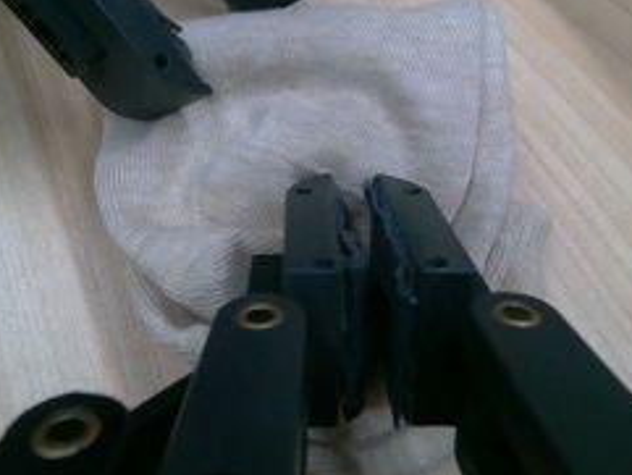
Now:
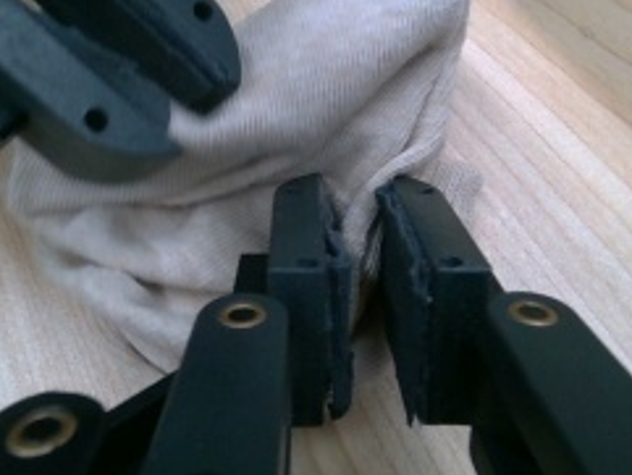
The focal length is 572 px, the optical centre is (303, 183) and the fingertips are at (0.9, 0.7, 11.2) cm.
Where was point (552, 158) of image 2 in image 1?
[622, 205]
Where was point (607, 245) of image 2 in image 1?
out of view
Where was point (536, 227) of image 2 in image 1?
[605, 268]
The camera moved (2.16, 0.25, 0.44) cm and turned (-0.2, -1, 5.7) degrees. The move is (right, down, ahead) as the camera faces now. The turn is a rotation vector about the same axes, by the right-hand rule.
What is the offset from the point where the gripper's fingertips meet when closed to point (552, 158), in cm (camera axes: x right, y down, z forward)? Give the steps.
In image 1: (622, 205)
Lens distortion: small
Corrected for the turn = (622, 205) rotated by (0.2, 1, -5.7) degrees = (636, 171)
Shift in x = 636 − 552 = 84 px
Pixels from centre = 636 − 303 = 333 px
Depth = (focal length × move right − pixels from centre × move ahead) / shift = (572 × 2.16 − 333 × 0.44) / 84 = (1235.52 − 146.52) / 84 = 1089 / 84 = 13.0 cm
Right of the camera = (x − centre x) × depth / focal length = (552 − 303) × 13.0 / 572 = 5.7 cm
Down from the camera = (y − centre y) × depth / focal length = (158 − 183) × 13.0 / 572 = -0.6 cm
From the fingertips = (right, down, depth) − fingertips = (5.7, -0.6, 13.0) − (0.9, 0.7, 11.2) = (4.8, -1.3, 1.8) cm
Is that point where the fingertips would close? no
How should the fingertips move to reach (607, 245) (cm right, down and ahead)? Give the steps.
In image 1: out of view, so can't triangulate
Depth ≈ 11.9 cm
Right of the camera = (x − centre x) × depth / focal length = (607 − 303) × 11.9 / 572 = 6.3 cm
Down from the camera = (y − centre y) × depth / focal length = (245 − 183) × 11.9 / 572 = 1.3 cm
From the fingertips = (right, down, depth) − fingertips = (6.3, 1.3, 11.9) − (0.9, 0.7, 11.2) = (5.4, 0.6, 0.7) cm
Is that point where the fingertips would close? no
